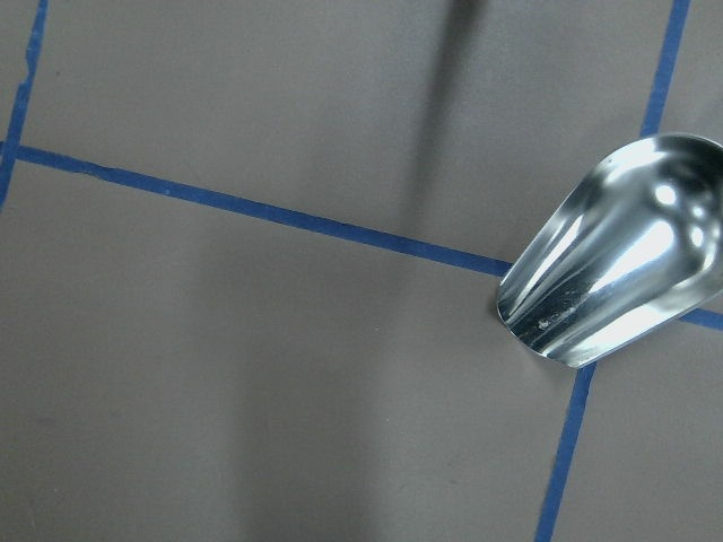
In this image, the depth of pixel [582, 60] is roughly 326 mm.
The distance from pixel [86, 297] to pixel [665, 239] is 364 mm.
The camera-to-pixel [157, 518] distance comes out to 347 mm.
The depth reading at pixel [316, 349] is 339 mm.
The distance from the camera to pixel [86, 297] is 350 mm.
